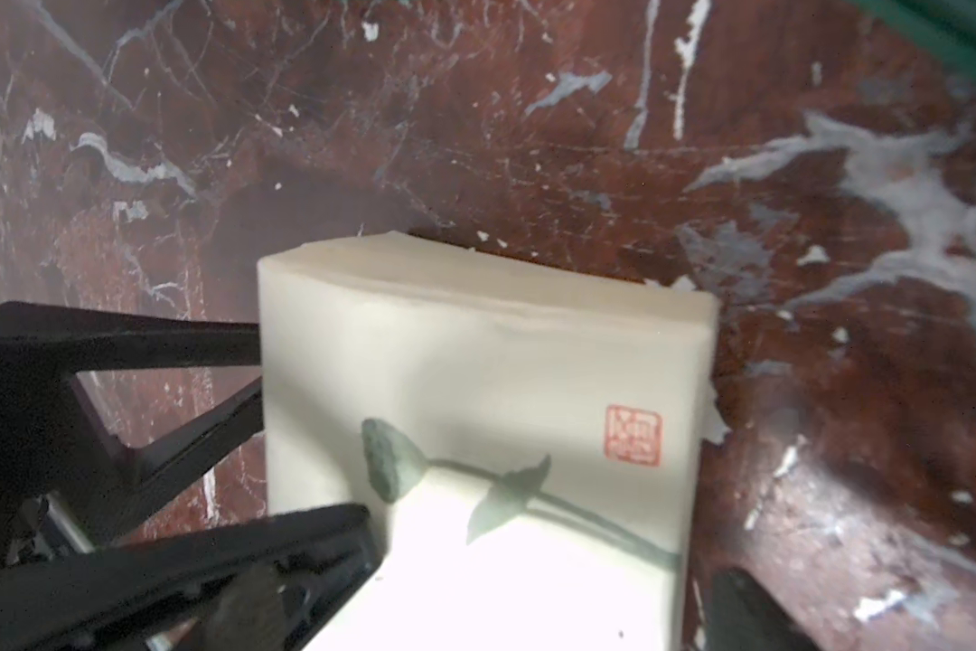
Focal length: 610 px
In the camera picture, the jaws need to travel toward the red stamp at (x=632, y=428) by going up.
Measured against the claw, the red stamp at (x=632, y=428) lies right.
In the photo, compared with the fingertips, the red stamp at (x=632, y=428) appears higher.
